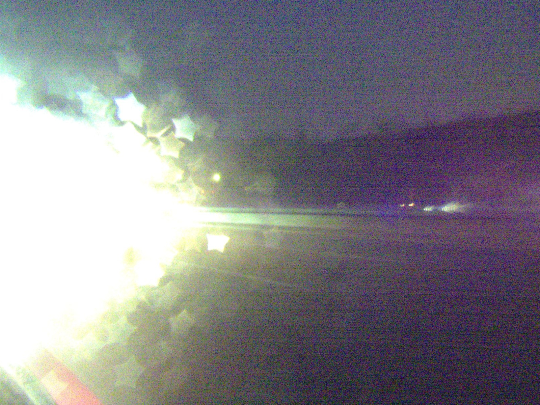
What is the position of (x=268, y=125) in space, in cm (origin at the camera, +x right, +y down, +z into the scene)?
(-1, -40, 178)

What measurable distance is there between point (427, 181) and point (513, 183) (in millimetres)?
9855

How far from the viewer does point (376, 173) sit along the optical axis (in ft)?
147

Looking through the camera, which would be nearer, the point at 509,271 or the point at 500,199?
the point at 509,271

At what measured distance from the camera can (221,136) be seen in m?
2.43

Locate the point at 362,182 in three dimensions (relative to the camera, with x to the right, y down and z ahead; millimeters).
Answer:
(13295, -2769, 47749)

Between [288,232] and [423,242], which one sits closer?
[423,242]

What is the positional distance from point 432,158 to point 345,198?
12.3 metres

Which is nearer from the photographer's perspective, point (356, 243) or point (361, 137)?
point (356, 243)

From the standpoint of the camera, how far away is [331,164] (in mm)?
51663

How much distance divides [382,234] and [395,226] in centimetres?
64

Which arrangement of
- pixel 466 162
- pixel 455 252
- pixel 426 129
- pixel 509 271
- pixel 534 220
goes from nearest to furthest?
pixel 509 271 → pixel 455 252 → pixel 534 220 → pixel 466 162 → pixel 426 129

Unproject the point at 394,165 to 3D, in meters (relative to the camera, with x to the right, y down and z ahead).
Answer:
(17.16, -4.93, 45.51)

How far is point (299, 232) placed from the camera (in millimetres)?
17249

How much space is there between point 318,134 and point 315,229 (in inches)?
2073

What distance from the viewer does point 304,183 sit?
51.4m

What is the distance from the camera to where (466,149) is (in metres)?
42.8

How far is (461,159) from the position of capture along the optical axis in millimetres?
37938

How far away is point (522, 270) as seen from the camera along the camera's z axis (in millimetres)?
7265

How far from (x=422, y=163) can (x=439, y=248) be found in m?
34.1

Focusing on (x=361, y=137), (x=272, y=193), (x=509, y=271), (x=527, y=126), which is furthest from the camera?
(x=272, y=193)

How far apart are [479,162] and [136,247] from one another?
37.8 metres

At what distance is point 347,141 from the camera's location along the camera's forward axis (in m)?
55.0
